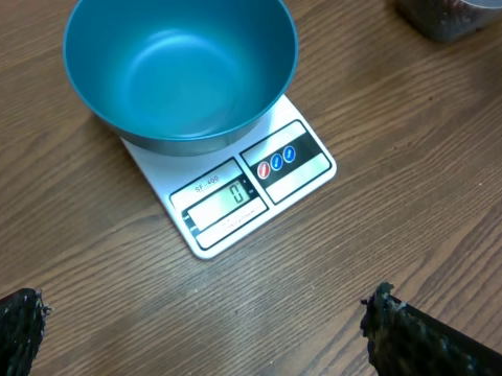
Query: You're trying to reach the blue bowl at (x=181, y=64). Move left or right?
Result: Left
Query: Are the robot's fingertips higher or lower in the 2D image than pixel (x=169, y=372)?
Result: Higher
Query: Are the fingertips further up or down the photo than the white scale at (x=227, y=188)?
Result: Down
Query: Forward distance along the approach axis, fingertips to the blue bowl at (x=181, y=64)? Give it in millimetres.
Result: 256 millimetres
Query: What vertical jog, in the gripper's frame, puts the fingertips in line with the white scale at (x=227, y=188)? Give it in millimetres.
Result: Down 56 millimetres
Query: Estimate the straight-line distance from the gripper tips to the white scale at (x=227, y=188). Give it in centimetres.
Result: 20.2 centimetres
